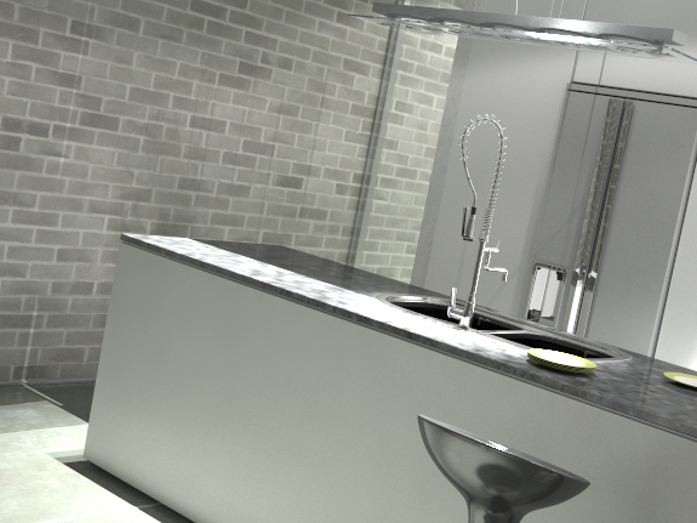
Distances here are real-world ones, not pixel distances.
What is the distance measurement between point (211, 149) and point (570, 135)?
2087 mm

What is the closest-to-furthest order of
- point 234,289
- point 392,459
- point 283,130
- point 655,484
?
point 655,484, point 392,459, point 234,289, point 283,130

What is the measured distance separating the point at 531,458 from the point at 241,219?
3860 millimetres

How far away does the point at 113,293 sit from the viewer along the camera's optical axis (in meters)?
4.55

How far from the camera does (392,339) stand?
11.5 ft

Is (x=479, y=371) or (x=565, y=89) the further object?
(x=565, y=89)

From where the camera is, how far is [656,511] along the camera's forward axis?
9.28 ft

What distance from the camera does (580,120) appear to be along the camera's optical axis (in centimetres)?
518

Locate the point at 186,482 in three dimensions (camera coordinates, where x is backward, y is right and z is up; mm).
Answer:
(-4170, -613, -838)

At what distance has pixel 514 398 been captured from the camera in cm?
316

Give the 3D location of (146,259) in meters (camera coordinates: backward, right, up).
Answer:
(-4.40, -0.81, 0.01)

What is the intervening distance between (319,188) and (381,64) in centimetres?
92

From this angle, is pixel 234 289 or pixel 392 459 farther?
pixel 234 289

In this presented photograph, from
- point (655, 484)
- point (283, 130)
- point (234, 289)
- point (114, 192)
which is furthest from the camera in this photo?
point (283, 130)

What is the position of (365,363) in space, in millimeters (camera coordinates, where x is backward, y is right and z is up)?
(-3572, 58, -337)

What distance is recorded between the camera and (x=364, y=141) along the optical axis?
23.1 ft

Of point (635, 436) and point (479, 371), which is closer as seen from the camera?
point (635, 436)

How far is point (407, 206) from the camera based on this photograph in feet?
22.4

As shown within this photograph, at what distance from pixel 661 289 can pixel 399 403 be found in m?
1.91

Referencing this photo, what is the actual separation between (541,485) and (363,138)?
4749 mm

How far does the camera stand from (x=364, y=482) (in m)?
3.55

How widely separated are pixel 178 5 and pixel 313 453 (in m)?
3.00

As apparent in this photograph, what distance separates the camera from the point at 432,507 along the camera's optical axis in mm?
3352
